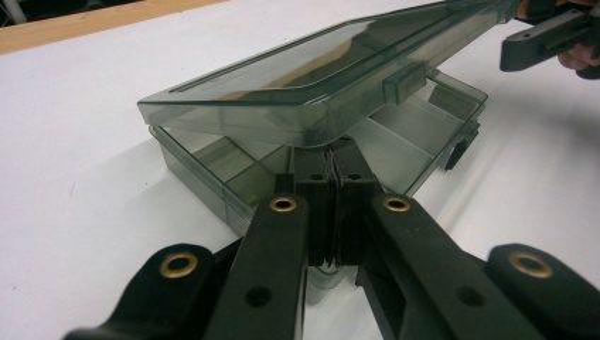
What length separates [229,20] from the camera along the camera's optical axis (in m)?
0.356

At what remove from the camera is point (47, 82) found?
0.787ft

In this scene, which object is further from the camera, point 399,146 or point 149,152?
point 149,152

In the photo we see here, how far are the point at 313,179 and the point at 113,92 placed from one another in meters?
0.227

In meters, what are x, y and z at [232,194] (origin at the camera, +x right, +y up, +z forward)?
(-0.030, -0.011, 0.136)

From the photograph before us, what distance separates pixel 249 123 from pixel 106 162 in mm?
135

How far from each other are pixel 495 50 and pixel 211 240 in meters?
0.427

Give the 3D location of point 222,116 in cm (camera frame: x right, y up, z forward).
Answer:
(-3.0, 2.1, 12.1)

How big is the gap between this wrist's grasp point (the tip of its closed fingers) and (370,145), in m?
0.100

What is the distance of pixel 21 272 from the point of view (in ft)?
0.474

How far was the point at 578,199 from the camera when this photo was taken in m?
0.226

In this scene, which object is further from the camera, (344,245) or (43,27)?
(43,27)

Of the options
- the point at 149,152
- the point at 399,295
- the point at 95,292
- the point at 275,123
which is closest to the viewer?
the point at 399,295

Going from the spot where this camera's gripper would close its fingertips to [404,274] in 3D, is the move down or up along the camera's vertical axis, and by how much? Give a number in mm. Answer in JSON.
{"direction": "down", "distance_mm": 25}

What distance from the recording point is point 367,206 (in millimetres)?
78

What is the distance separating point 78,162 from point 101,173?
0.019 m

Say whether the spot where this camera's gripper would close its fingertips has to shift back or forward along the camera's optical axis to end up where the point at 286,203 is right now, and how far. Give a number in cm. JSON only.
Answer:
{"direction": "back", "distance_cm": 3.1}

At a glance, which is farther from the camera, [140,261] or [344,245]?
[140,261]

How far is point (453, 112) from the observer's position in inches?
9.71

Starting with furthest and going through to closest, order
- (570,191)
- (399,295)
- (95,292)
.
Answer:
(570,191) > (95,292) > (399,295)

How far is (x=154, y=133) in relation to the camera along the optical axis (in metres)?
0.168

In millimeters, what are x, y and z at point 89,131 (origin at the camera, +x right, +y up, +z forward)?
(-146, 27, 211)

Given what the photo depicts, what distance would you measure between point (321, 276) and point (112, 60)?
0.897ft

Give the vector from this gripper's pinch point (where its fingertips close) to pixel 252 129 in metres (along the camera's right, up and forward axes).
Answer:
(-0.022, 0.010, 0.004)

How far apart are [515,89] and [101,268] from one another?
0.402 m

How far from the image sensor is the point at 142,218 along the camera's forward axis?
0.171 m

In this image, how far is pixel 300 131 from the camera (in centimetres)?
9.6
